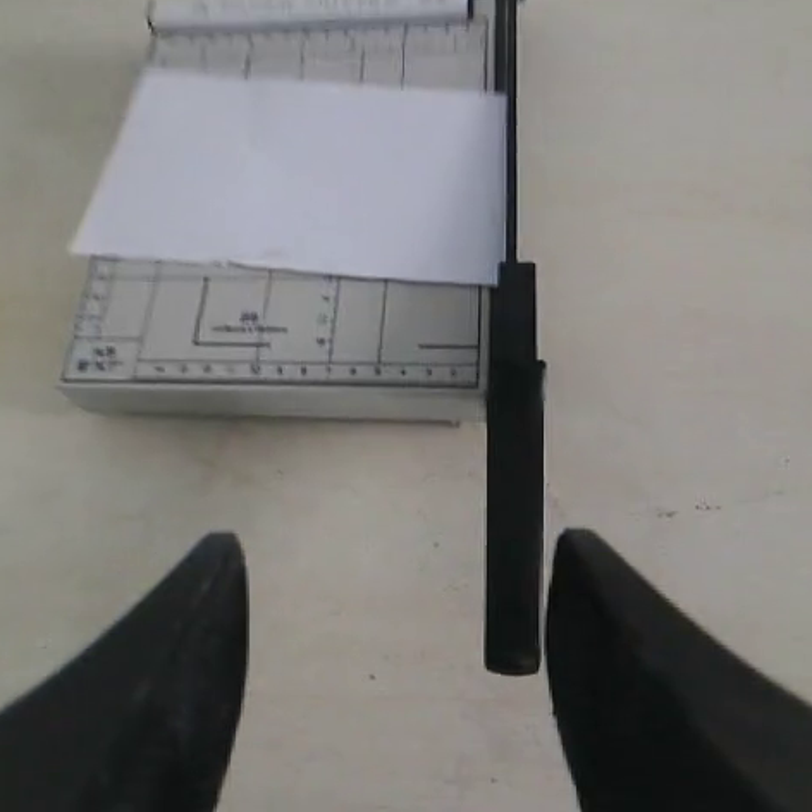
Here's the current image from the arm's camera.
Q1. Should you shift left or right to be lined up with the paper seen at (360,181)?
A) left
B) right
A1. A) left

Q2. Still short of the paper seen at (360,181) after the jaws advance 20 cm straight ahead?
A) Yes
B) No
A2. A) Yes

